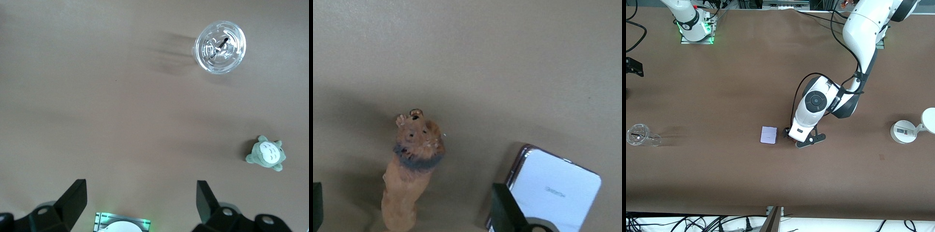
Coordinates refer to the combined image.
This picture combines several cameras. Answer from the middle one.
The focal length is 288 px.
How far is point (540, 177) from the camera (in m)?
0.252
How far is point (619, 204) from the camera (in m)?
0.274
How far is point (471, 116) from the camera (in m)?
0.249
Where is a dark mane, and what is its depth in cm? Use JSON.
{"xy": [422, 163], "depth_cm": 18.1}
